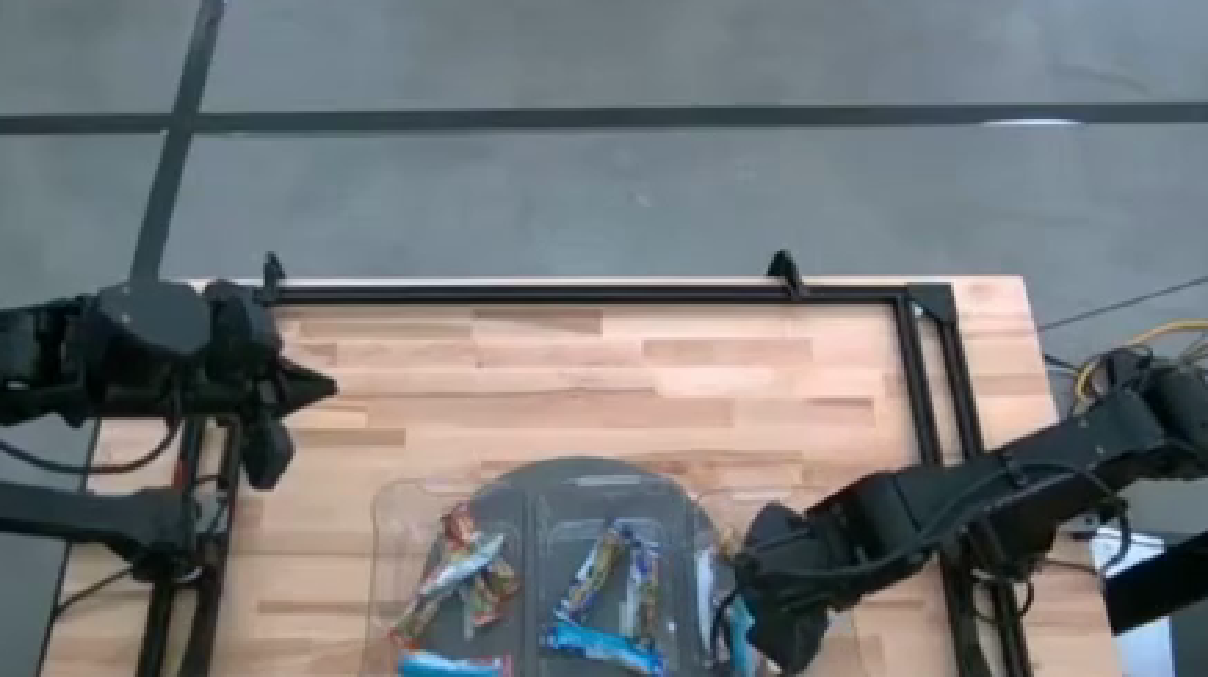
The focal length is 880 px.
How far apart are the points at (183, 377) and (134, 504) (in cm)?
29.4
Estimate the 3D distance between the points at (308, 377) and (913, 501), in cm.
50.8
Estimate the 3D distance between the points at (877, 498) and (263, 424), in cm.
47.5
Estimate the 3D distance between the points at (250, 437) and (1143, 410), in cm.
67.1
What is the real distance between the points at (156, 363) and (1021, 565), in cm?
82.7
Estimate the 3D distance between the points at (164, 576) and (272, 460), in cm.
36.1
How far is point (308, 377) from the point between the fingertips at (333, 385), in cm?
2.9
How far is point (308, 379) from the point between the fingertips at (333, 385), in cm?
3.2
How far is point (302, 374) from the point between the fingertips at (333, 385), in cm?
3.5
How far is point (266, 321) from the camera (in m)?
0.683
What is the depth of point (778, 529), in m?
0.819
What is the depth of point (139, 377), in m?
0.618
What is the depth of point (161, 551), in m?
0.900
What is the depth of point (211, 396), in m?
0.692
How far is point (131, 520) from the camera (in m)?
0.889
